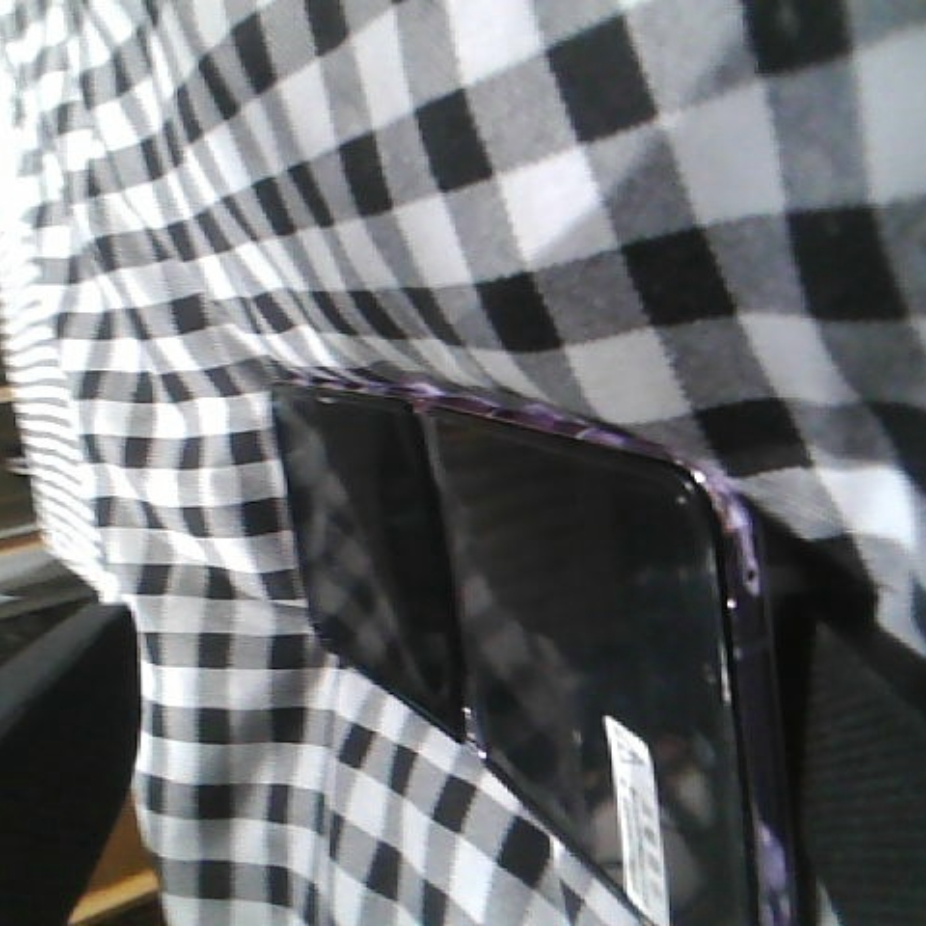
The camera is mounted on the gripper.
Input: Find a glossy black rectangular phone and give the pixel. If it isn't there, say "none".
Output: (597, 637)
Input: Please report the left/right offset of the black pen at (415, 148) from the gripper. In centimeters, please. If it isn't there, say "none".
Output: none
